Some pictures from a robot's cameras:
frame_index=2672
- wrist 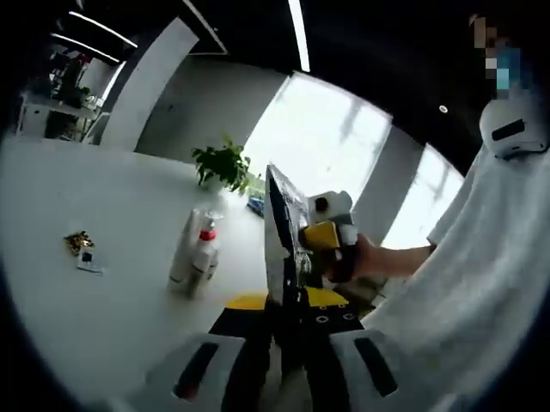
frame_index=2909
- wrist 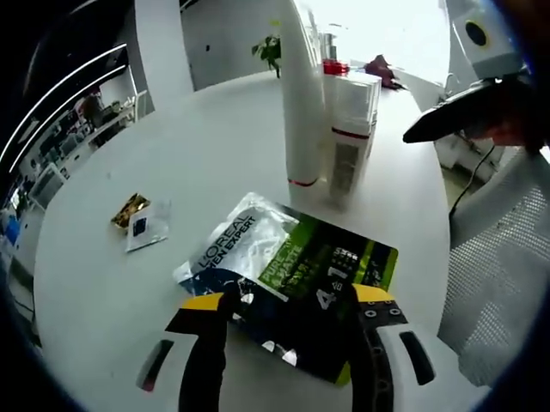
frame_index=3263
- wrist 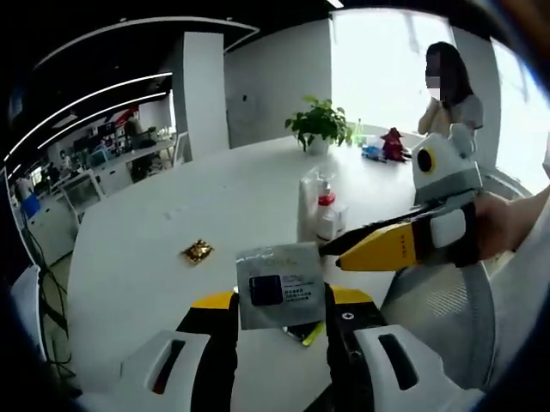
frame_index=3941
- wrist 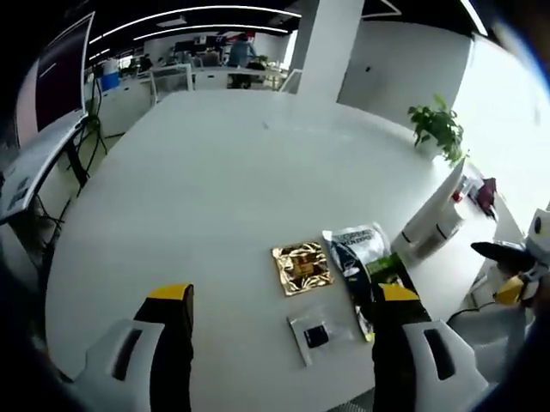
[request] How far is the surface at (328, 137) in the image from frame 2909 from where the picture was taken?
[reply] 12.2 centimeters
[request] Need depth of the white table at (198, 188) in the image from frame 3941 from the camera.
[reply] 27.0 centimeters
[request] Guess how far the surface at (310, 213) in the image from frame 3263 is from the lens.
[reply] 27.3 centimeters
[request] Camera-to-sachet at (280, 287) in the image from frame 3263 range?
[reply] 11.2 centimeters
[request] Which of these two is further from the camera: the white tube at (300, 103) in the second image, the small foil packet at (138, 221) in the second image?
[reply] the small foil packet
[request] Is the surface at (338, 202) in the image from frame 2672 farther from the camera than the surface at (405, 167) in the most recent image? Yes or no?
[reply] no
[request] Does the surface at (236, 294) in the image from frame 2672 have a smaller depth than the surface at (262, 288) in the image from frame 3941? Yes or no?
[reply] no
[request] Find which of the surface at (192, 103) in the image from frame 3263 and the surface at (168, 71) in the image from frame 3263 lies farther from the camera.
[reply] the surface at (168, 71) in the image from frame 3263
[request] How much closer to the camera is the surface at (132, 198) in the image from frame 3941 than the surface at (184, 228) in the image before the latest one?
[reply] 22.4 centimeters
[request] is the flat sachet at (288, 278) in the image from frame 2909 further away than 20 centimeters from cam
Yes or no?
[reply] no
